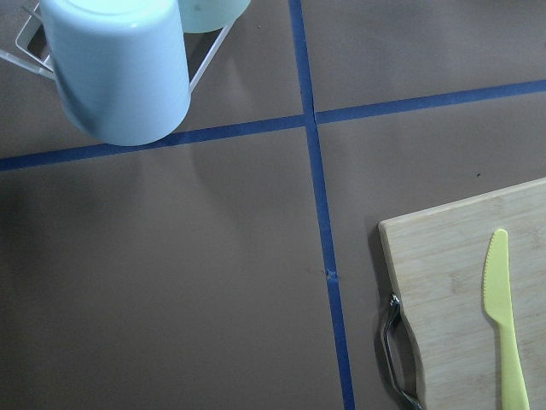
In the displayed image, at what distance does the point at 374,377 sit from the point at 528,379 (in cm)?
13.3

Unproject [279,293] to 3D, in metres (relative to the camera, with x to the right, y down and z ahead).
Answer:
(0.005, 0.074, 0.341)

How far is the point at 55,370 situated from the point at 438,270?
335mm

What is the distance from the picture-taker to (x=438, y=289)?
1.089ft

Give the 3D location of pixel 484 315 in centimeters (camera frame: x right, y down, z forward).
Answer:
(17.8, 9.2, 33.5)

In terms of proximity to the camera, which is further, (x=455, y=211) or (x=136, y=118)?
(x=455, y=211)

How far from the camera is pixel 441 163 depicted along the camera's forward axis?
0.337m

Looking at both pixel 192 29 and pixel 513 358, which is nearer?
pixel 192 29

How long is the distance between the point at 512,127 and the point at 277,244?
0.223m

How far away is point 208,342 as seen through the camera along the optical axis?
341mm

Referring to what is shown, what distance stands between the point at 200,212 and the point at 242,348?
0.123 meters

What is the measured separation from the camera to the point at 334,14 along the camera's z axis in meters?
0.325

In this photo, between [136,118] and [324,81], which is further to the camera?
[324,81]

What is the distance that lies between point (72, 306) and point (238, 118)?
0.691 feet

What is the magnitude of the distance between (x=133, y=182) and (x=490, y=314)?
31.9 centimetres

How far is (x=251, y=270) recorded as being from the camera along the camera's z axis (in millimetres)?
338

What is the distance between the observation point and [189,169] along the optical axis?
1.082 feet

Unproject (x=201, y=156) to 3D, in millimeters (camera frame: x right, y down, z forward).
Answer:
(-59, -42, 330)

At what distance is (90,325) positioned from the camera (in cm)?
33.6

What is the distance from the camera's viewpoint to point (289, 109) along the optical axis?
0.329 meters

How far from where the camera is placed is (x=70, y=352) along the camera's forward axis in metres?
0.336
